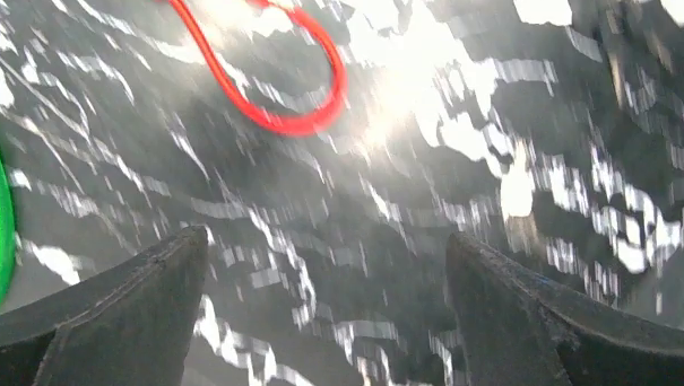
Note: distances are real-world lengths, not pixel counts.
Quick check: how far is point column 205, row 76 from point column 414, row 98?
I'd say 4.7in.
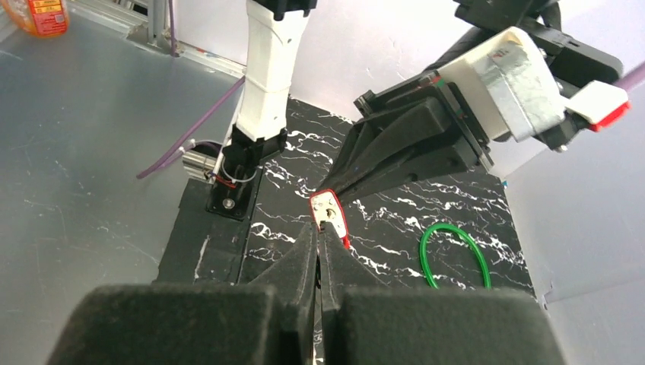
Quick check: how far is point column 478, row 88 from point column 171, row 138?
I'd say 22.4in.
